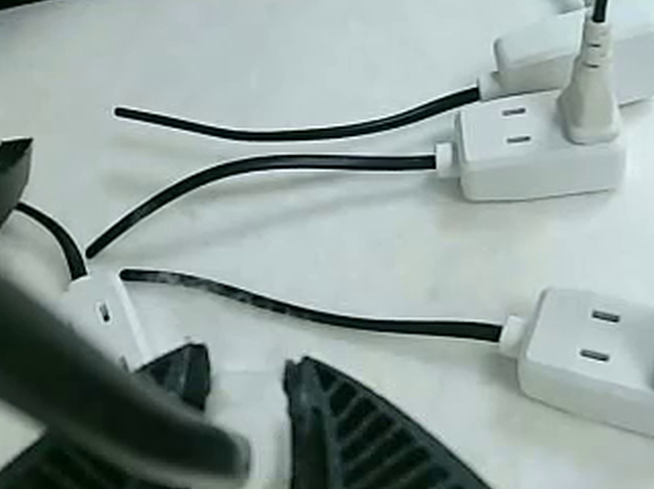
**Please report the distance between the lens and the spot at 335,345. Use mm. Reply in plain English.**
276 millimeters or so.

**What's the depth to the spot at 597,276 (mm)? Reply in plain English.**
272 millimeters from the camera.

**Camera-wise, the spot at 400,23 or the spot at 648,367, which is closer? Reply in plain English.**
The spot at 648,367 is in front.

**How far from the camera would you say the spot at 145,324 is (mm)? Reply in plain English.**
The spot at 145,324 sits about 296 millimeters away.

